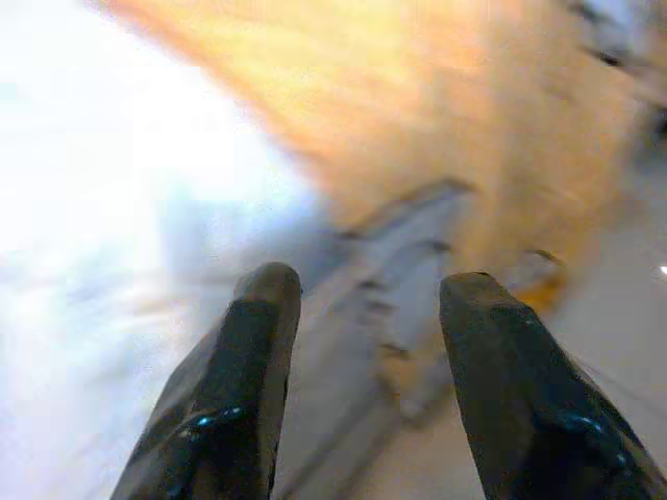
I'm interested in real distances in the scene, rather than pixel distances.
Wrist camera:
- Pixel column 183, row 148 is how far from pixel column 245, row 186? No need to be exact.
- 43 millimeters
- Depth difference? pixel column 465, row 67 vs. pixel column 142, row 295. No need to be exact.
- 80 millimeters
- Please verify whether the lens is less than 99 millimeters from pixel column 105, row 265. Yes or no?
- No
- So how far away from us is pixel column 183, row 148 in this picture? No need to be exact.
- 242 millimeters
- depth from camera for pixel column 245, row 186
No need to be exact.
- 238 millimeters
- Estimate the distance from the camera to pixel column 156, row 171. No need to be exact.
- 233 millimeters
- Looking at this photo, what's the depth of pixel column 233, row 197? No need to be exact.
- 235 millimeters
